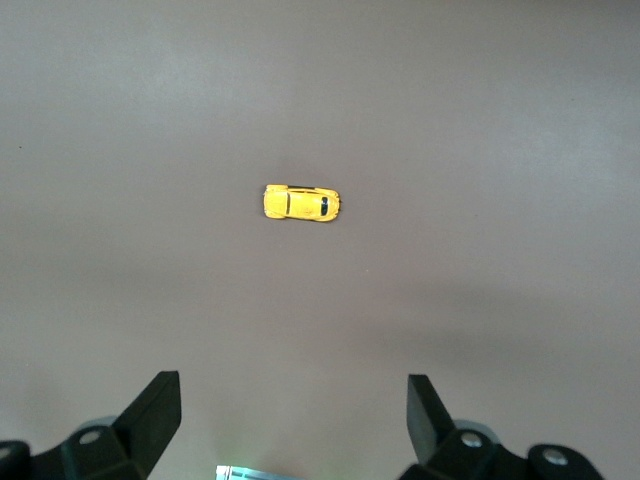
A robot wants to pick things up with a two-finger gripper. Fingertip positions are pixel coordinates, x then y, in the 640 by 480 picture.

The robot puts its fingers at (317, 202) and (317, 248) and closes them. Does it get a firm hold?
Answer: No

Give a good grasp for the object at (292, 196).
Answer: [[300, 224], [303, 180]]

